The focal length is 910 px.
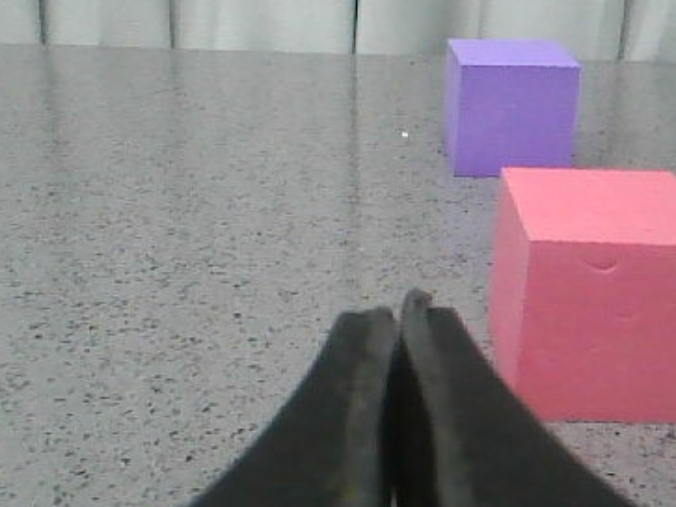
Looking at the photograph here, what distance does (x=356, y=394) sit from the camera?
0.10 metres

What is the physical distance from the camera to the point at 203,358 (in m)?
0.31

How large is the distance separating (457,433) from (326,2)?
0.65 metres

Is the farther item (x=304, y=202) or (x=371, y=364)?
(x=304, y=202)

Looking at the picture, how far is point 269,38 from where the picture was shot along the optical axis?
0.71 meters

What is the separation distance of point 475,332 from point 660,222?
3.33 inches

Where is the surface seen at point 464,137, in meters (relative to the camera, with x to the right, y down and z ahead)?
(0.064, -0.059, 0.457)

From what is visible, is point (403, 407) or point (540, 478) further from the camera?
point (403, 407)

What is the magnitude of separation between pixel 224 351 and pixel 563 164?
0.23 metres

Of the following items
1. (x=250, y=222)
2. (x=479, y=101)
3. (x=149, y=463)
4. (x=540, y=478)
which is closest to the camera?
(x=540, y=478)

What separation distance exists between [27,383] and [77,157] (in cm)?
21.2

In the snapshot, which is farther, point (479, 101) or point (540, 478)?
point (479, 101)

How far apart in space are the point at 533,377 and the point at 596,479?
0.20 m

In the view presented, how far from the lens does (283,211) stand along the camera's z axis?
0.42 metres

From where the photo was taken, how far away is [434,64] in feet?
2.26

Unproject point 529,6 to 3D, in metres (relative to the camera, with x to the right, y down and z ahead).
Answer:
(0.150, -0.193, 0.696)

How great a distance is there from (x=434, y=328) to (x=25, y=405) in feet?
0.68

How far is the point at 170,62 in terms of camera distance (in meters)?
0.68

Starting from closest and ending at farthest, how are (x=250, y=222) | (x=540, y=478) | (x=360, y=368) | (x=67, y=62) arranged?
(x=540, y=478) → (x=360, y=368) → (x=250, y=222) → (x=67, y=62)

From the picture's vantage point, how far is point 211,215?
417mm

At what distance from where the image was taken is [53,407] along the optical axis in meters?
0.29

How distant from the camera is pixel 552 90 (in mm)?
445

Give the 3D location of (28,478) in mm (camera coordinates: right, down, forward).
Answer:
(-82, 59, 258)
